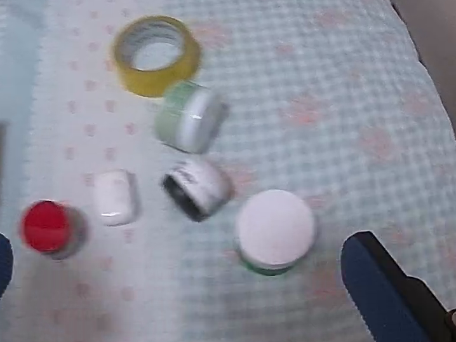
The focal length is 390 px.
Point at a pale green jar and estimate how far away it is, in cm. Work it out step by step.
Location: (190, 114)
Opposite edges: (176, 149), (203, 86)
Size in pixels = √((203 − 176)² + (149 − 86)²) = 69 px
Actual size ≈ 6.3 cm
Distance from the camera = focal length × actual size / size in pixels = 390 × 6.3 / 69 = 35.6 cm
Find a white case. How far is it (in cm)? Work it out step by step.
Location: (115, 197)
Opposite edges: (111, 169), (117, 225)
Size in pixels = √((117 − 111)² + (225 − 169)²) = 56 px
Actual size ≈ 5.4 cm
Distance from the camera = focal length × actual size / size in pixels = 390 × 5.4 / 56 = 37.6 cm
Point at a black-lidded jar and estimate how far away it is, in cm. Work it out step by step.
Location: (196, 189)
Opposite edges: (176, 164), (220, 208)
Size in pixels = √((220 − 176)² + (208 − 164)²) = 62 px
Actual size ≈ 5.5 cm
Distance from the camera = focal length × actual size / size in pixels = 390 × 5.5 / 62 = 34.6 cm
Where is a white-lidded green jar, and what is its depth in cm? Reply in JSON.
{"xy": [274, 231], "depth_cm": 29.1}
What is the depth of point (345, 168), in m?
0.360
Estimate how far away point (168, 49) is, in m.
0.456
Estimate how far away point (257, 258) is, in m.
0.284
